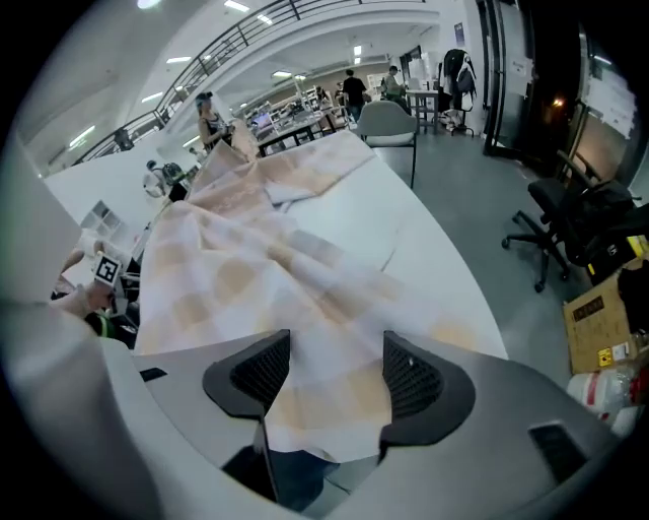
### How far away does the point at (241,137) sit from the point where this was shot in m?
1.30 m.

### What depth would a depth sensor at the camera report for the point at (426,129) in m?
2.11 m.

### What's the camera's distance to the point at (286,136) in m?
1.05 m.

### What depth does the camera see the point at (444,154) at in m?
1.53 m.

